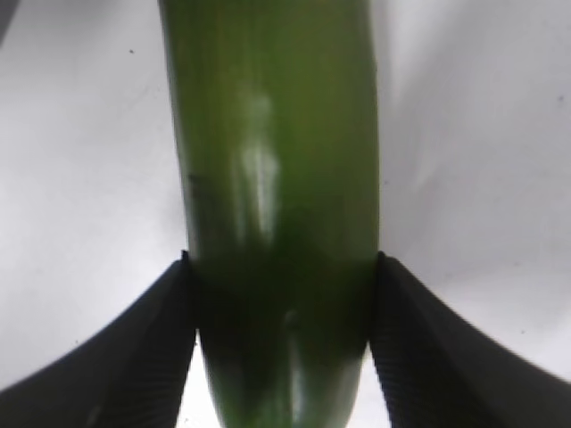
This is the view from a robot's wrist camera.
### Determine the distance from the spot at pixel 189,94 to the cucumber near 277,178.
roughly 2.7 cm

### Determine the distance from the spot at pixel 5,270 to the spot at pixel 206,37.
roughly 12.7 cm

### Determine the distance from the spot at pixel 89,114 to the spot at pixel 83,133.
roughly 0.7 cm

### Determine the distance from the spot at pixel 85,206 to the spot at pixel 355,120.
roughly 9.9 cm

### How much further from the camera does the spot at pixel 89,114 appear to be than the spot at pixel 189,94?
roughly 4.4 cm

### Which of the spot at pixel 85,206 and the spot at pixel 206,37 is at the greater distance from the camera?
the spot at pixel 85,206

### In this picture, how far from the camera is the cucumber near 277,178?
roughly 9.3 cm

